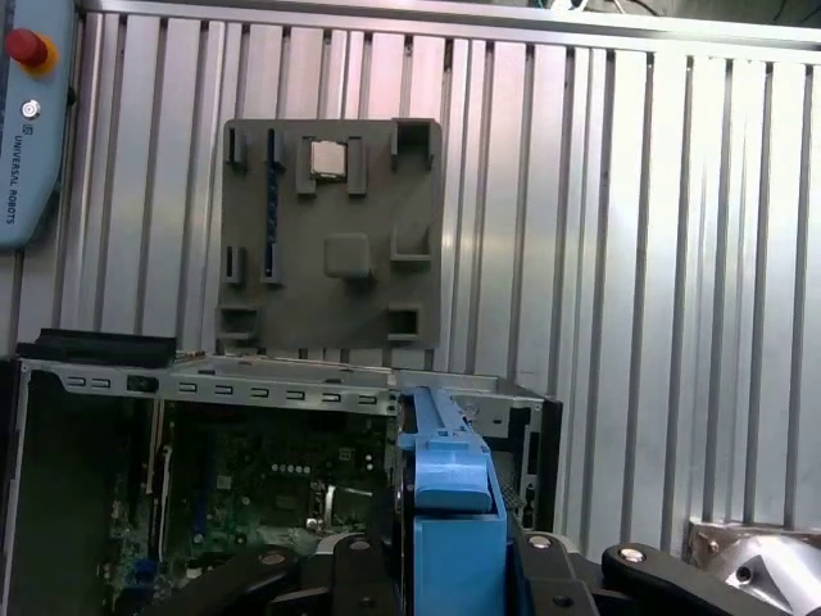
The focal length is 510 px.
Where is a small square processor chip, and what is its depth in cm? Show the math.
Position in the image: (327, 158)
Edges: (328, 141), (328, 179)
Size in pixels = 179 - 141 = 38 px
True size: about 3.4 cm
Depth = focal length * true size / size in pixels = 510 * 3.4 / 38 = 45.6 cm
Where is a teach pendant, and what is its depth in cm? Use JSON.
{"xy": [33, 116], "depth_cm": 45.2}
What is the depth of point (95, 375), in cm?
30.8
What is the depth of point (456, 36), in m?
0.498
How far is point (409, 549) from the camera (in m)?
0.120
